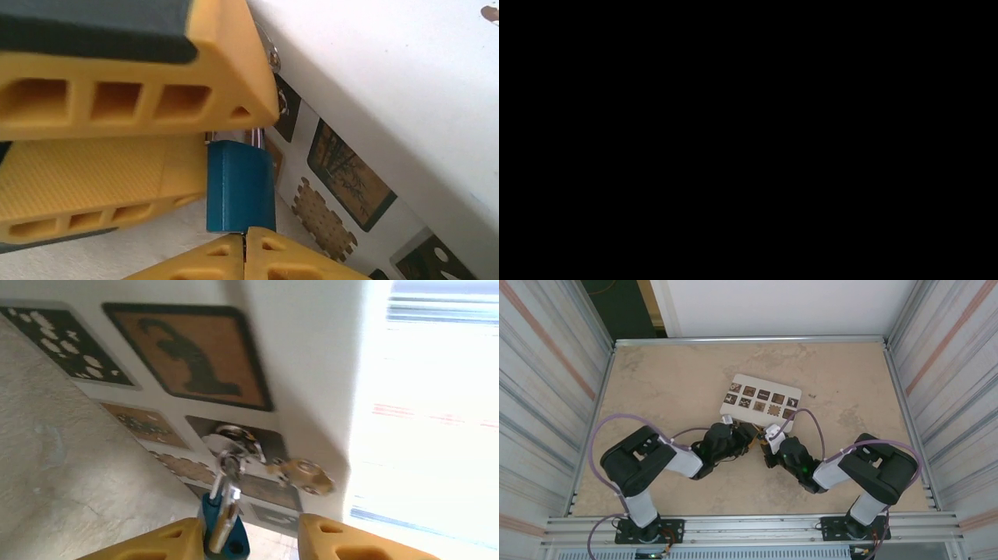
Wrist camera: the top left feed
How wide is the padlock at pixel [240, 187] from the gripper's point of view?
0.8 in
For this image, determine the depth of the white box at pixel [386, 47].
3.3 in
